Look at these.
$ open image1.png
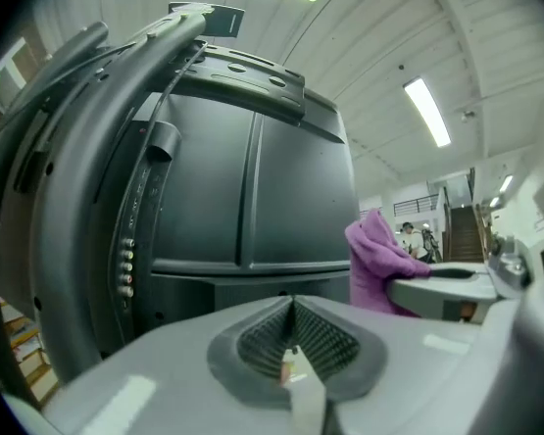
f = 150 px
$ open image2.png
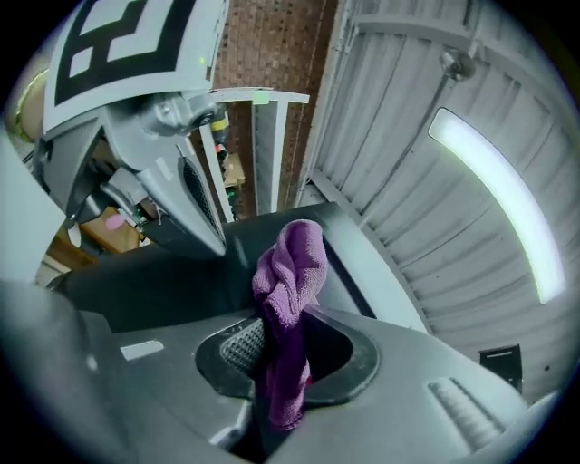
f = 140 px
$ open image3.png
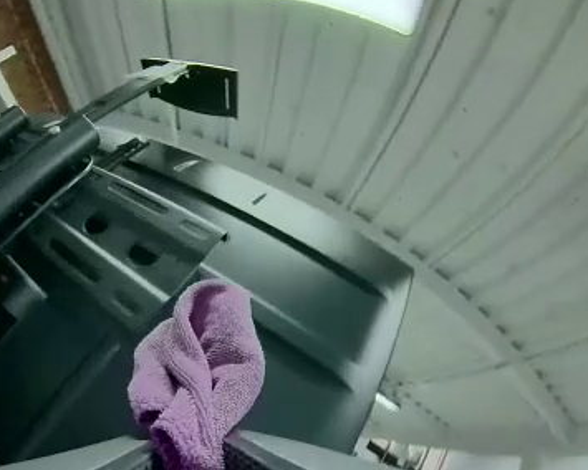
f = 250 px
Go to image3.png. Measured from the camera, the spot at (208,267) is 286mm away.
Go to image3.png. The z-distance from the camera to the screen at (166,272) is 186mm.
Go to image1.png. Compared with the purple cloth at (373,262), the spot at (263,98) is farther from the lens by 58mm.
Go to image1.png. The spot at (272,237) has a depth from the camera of 224mm.
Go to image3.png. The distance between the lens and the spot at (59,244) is 168mm.
